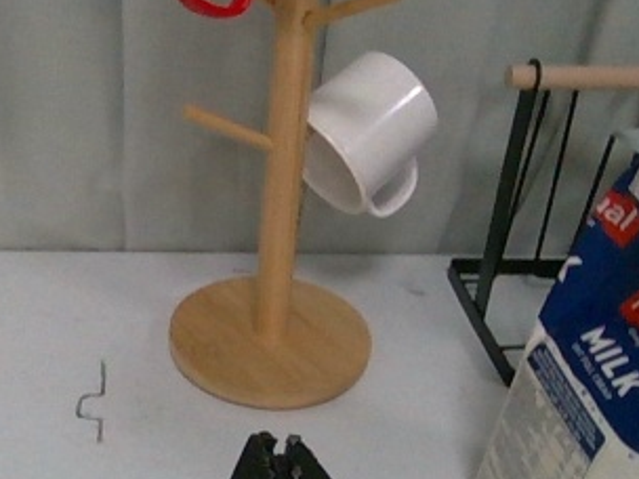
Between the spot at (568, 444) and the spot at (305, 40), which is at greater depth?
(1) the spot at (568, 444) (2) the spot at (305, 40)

2

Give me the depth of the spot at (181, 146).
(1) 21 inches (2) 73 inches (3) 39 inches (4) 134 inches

1

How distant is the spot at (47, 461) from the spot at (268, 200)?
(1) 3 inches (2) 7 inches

2

